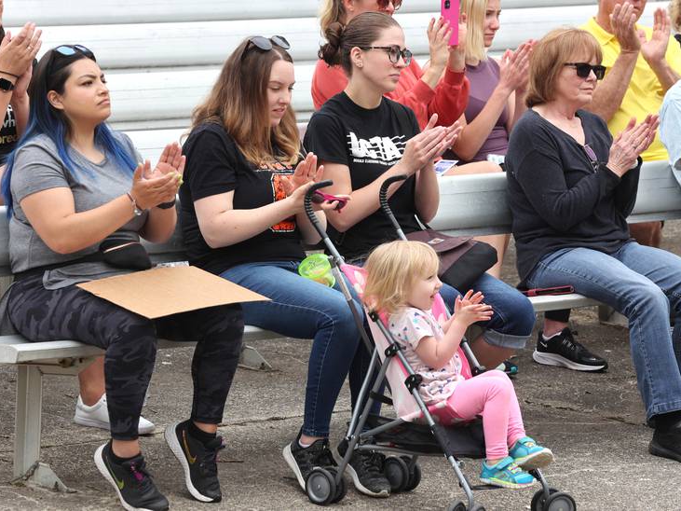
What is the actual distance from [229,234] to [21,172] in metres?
0.87

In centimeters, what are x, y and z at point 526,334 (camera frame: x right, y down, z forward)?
(69, 29, 965)

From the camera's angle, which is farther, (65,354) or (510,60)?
(510,60)

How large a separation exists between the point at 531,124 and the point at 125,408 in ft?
9.52

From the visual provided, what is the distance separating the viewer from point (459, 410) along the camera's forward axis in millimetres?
8188

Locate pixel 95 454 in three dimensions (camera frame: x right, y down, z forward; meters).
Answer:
(-0.78, 0.63, 8.28)

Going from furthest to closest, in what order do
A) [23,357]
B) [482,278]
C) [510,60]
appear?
[510,60] → [482,278] → [23,357]

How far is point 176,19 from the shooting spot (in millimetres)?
16703

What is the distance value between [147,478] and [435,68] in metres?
3.66

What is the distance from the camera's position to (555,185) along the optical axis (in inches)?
401

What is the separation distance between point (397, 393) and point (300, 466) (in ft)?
1.63

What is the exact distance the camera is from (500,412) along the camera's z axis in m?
8.01

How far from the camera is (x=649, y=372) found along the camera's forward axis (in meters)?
9.63

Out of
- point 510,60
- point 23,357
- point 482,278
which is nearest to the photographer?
point 23,357

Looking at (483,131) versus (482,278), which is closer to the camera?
(482,278)

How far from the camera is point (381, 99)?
33.8ft

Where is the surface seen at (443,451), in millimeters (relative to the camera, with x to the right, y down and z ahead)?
(319, 605, 8055)

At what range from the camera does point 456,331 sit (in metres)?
8.16

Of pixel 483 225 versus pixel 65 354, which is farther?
pixel 483 225

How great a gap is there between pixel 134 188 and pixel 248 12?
9.00 m

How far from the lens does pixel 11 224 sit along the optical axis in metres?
8.64

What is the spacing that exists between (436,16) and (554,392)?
6530 mm

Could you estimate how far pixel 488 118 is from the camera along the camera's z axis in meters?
11.9
